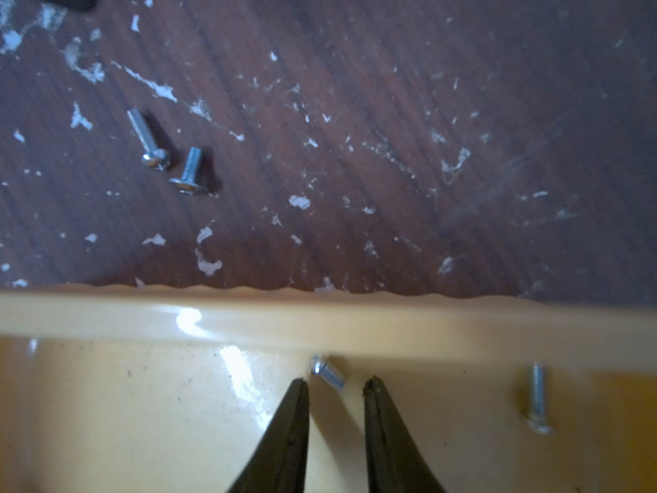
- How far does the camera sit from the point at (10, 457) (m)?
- 0.114 meters.
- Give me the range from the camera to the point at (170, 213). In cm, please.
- 10.6 centimeters.
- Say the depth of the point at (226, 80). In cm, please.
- 10.1 centimeters.
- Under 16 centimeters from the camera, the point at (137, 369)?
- Yes.
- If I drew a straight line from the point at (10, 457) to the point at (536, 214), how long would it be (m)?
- 0.216 meters.
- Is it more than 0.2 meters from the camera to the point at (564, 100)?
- No.
